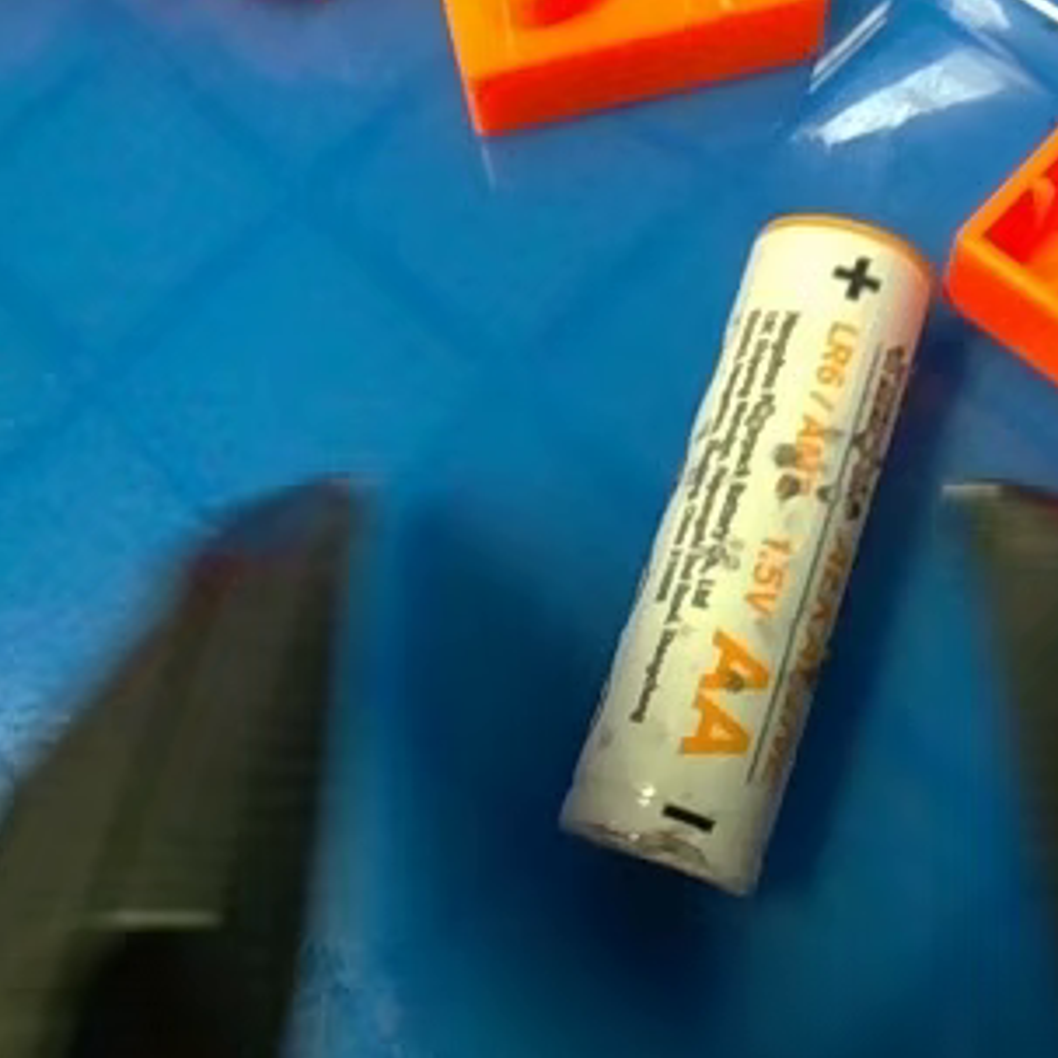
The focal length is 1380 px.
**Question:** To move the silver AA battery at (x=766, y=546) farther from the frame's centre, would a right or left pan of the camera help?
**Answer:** Left.

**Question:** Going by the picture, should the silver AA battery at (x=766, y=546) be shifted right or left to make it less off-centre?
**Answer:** Left.

